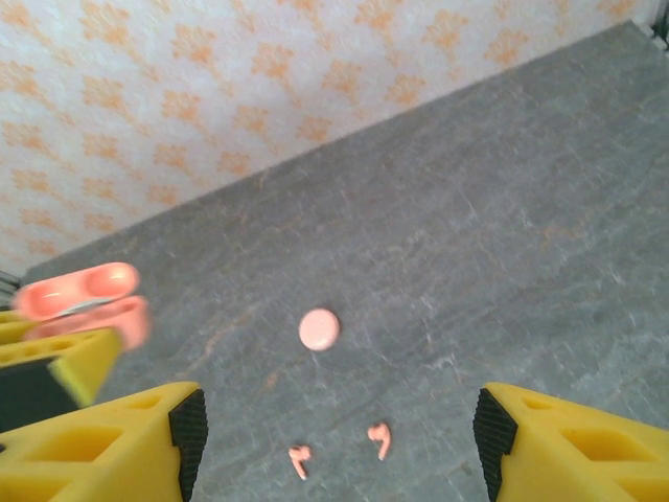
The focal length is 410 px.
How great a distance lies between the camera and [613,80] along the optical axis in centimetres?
49.9

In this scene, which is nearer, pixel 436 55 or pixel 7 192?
pixel 436 55

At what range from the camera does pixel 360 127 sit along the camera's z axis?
62.7cm

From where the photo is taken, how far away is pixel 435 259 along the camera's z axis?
1.580 ft

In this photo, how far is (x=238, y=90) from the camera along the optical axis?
54.6 centimetres

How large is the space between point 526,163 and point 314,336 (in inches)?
12.95

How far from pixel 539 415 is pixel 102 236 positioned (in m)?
0.840

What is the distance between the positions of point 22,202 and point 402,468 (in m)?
0.701

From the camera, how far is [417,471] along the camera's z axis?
0.389 meters

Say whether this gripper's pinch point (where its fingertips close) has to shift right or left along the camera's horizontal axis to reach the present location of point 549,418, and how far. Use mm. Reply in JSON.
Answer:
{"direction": "right", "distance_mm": 37}

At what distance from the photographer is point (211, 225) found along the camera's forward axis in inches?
25.99

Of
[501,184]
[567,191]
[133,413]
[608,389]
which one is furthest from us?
[501,184]

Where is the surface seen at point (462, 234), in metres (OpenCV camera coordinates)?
(0.147, -0.015, 0.483)

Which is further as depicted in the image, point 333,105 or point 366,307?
point 333,105

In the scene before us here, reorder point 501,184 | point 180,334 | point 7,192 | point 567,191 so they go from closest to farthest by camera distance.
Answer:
point 567,191 → point 501,184 → point 180,334 → point 7,192

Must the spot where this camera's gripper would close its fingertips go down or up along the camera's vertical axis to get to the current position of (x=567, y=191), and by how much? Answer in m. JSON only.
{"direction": "up", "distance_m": 0.098}

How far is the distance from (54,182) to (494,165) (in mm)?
655

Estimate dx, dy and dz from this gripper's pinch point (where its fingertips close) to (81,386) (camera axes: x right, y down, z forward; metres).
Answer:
(-0.135, 0.037, 0.117)

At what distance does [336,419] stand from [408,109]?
1.446 ft

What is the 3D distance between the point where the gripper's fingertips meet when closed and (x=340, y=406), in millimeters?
379

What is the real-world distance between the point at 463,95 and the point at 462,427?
438 millimetres

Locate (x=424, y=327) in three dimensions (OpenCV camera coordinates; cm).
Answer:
(9.5, 8.8, 45.0)

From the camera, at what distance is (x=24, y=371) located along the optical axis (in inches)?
7.57

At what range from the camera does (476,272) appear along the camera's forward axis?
0.456 meters

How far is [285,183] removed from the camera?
0.638 meters

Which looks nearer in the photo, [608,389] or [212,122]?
[608,389]

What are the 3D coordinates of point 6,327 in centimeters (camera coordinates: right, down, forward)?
(-17.9, 4.3, 21.8)
